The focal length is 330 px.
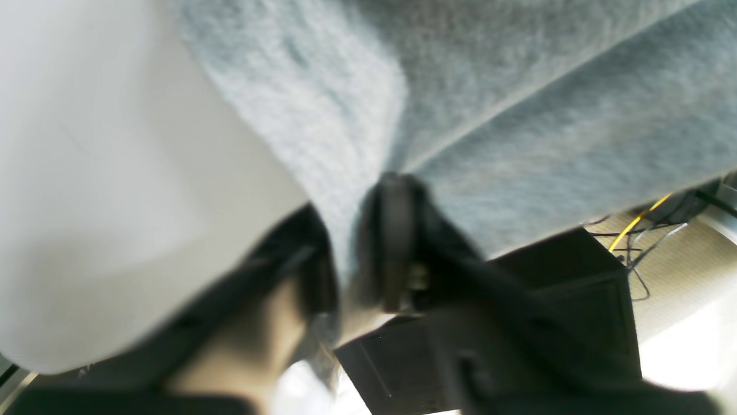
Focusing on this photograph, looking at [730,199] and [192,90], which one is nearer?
[192,90]

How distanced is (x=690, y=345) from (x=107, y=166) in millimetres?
1498

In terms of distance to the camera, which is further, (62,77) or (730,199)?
(730,199)

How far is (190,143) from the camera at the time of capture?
0.137 meters

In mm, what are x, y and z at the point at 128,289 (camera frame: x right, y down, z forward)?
(-132, 45, 179)

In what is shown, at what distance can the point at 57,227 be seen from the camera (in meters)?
0.169

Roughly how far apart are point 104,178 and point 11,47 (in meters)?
0.060

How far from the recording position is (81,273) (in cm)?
18.0

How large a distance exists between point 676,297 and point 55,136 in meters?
1.366

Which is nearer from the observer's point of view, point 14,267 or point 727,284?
point 14,267

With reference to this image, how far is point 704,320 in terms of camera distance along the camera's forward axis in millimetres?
972

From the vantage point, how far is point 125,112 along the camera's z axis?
0.136 meters

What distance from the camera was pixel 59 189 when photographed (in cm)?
15.9

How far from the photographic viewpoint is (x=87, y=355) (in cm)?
20.4

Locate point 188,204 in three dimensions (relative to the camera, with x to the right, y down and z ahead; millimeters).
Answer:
(-82, -1, 151)

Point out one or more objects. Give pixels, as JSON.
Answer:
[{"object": "t-shirt", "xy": [521, 114]}]

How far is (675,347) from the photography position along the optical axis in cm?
101.8
